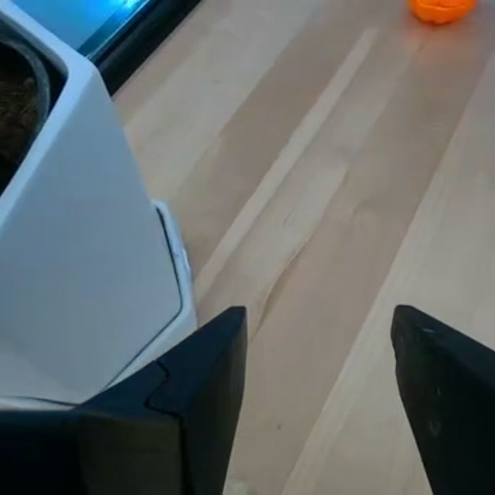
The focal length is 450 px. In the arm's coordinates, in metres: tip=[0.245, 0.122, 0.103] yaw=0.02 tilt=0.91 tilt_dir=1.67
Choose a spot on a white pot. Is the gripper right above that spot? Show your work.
White pot: at (55, 307)
Spot straight below the gripper: (331, 422)
Offset right in the picture: about -0.082 m
Offset up in the picture: about 0.017 m
Picture right, in the arm's axes = (cos(yaw), sin(yaw)) = (cos(0.02), sin(0.02)) = (1.000, 0.020)
Picture up, in the arm's axes = (-sin(yaw), cos(yaw)) = (-0.020, 1.000)
Move = offset right * picture right + offset up * picture up = -0.082 * (1.000, 0.020) + 0.017 * (-0.020, 1.000) = (-0.082, 0.015) m
New position = tip + move = (0.245, 0.122) + (-0.082, 0.015) = (0.163, 0.137) m
Distance to move = sqrt((-0.082)^2 + 0.015^2) = 0.083 m
Lined up (within 0.02 m)? 0.083 >= 0.02, so no
